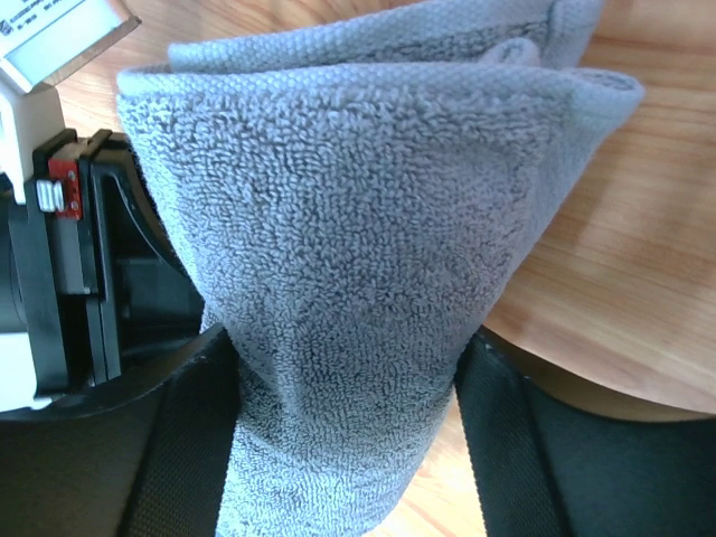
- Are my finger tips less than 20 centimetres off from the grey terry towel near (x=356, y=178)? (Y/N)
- Y
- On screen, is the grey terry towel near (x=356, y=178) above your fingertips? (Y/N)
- Y
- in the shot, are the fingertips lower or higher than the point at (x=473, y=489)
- higher
